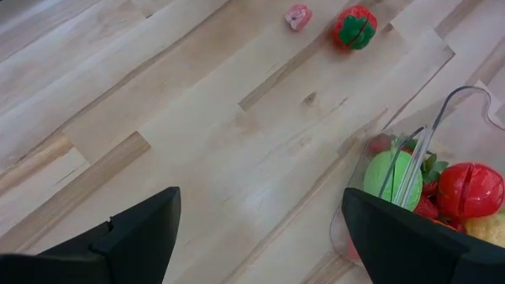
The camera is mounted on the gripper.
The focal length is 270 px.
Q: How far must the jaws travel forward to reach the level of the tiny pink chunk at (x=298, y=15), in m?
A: 0.234 meters.
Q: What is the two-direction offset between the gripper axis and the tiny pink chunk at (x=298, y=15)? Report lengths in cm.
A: The gripper should go 5.5 centimeters right and 9.5 centimeters up.
